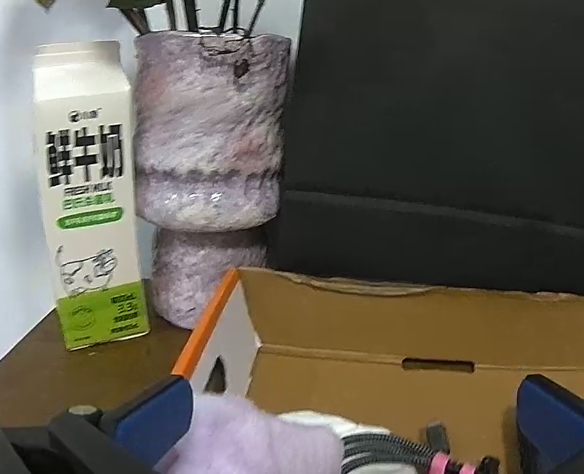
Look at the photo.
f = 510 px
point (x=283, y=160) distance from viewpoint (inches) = 14.9
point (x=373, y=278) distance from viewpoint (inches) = 14.8
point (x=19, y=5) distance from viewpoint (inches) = 18.2
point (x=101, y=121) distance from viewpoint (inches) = 13.2
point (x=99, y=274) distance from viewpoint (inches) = 14.5
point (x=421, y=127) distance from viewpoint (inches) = 13.4
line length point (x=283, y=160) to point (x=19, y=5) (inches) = 14.5
